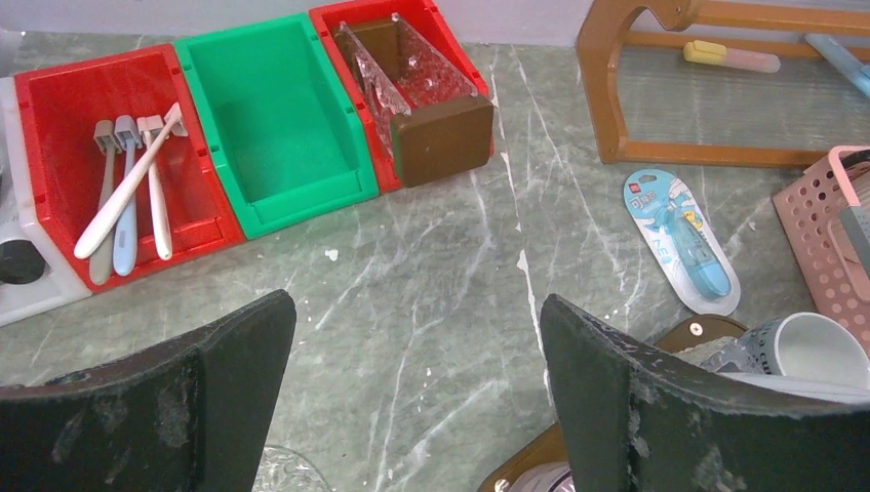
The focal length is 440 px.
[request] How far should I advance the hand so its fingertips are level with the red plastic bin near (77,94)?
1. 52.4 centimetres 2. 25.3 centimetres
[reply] 2.
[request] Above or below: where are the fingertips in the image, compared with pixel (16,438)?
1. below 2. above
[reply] 2.
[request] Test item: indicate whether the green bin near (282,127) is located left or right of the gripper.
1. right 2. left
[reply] 2.
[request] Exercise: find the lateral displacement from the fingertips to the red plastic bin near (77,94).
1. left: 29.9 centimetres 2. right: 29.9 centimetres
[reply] 1.
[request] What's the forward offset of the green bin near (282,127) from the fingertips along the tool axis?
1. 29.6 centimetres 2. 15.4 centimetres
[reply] 1.
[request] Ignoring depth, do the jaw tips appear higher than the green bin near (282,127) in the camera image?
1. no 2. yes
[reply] 1.
